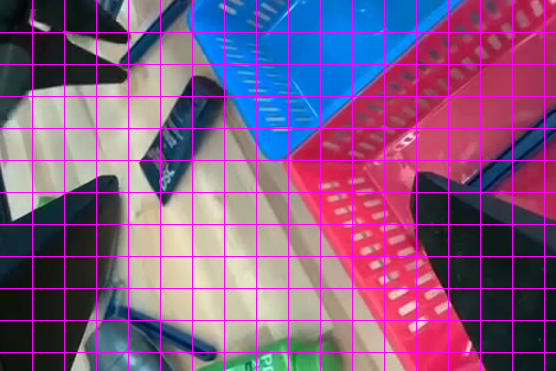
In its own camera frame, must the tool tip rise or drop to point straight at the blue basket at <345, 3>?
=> up
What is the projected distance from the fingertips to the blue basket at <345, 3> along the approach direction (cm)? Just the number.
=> 17.7
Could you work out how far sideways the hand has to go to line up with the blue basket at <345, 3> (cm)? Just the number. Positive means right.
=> +5.7
